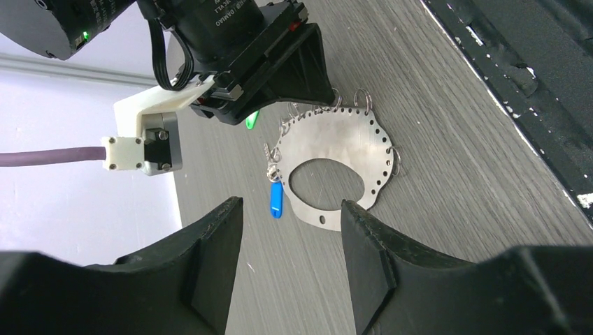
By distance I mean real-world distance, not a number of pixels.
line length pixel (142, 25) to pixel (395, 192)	84.3 centimeters.
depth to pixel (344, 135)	27.7 centimeters.
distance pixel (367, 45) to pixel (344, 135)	7.8 centimeters.
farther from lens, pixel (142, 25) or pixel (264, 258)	Pixel (142, 25).
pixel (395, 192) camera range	23.3 centimeters.
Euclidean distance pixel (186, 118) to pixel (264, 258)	43.7 centimeters.
